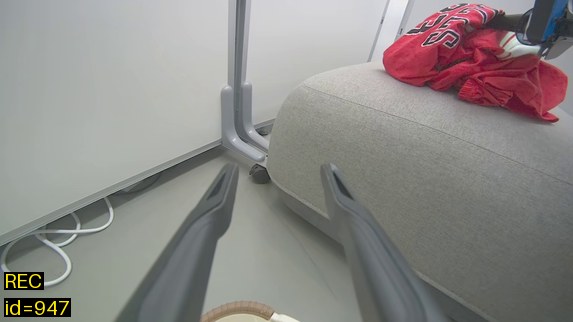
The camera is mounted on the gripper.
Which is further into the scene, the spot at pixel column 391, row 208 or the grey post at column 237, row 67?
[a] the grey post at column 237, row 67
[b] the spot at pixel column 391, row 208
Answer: a
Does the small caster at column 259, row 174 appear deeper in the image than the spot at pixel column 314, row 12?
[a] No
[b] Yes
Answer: a
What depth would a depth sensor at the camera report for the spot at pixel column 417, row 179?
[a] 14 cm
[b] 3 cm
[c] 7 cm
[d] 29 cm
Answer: d
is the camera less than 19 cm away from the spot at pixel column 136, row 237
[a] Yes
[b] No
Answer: b
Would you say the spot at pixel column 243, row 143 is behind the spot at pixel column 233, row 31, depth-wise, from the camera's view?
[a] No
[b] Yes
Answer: b
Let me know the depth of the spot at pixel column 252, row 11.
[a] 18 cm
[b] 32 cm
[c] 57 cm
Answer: c
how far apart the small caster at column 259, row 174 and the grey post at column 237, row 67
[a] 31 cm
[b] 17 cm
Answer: a
